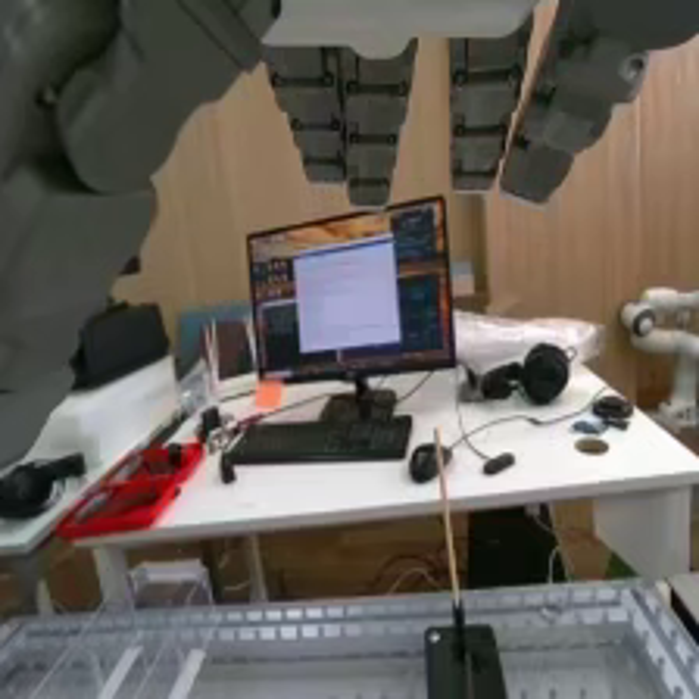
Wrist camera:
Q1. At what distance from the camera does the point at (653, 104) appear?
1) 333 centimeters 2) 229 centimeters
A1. 2

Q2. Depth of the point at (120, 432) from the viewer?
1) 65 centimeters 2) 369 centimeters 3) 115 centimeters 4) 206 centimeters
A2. 3

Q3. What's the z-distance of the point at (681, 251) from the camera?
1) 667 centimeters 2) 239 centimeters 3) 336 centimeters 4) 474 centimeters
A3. 2

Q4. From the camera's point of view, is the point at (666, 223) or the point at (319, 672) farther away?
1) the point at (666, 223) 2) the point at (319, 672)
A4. 1

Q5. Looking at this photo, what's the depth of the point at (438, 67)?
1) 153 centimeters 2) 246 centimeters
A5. 2

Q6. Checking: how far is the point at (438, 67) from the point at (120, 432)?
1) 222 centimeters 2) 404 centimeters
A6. 1

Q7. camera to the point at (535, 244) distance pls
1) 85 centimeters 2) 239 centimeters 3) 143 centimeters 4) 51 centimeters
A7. 2

